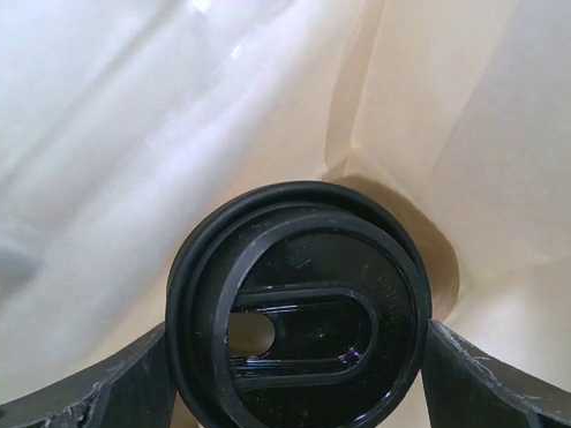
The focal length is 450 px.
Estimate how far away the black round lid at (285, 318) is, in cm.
13.6
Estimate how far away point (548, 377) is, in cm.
25.1
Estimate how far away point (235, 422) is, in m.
0.125
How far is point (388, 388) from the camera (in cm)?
13.8
